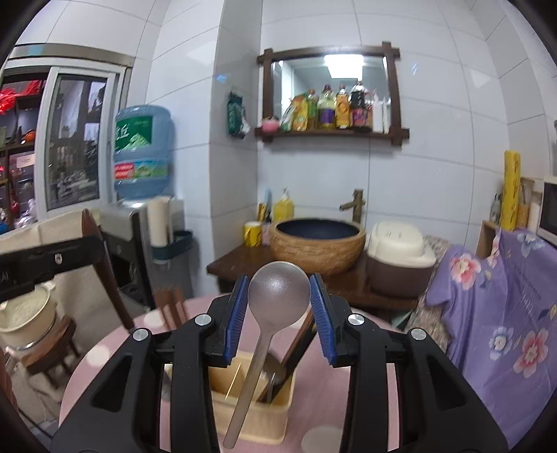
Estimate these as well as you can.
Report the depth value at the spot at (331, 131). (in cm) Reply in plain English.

87.9 cm.

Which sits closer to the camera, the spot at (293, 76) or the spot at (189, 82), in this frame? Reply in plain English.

It's the spot at (189, 82).

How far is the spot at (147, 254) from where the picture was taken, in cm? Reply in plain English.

The camera is 70.7 cm from the spot at (147, 254).

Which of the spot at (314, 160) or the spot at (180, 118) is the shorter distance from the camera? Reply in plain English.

the spot at (180, 118)

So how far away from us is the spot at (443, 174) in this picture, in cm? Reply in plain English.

Maybe 80.3 cm.

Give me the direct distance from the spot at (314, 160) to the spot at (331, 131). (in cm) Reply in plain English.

That's roughly 19.4 cm.

